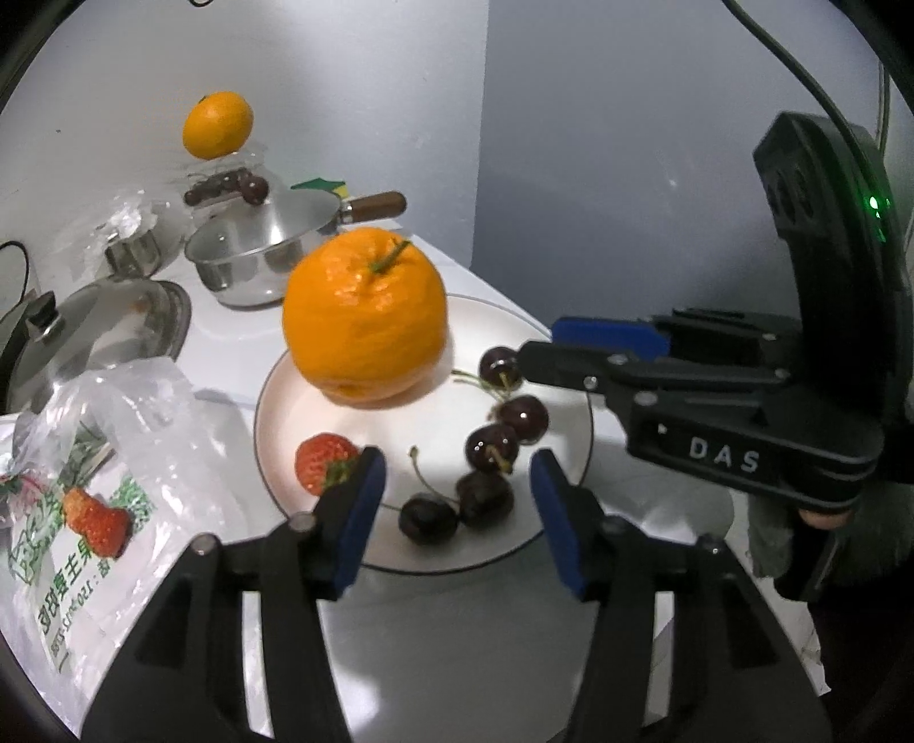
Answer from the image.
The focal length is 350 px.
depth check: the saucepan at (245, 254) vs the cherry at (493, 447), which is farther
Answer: My answer is the saucepan.
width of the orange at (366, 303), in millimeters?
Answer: 84 mm
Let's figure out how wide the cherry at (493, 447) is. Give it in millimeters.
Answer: Just about 26 mm.
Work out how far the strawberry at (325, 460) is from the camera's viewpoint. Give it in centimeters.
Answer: Maybe 14.8 cm.
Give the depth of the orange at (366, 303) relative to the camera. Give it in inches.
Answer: That's 5.8 in.
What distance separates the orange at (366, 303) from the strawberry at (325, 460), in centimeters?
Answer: They're about 7.3 cm apart.
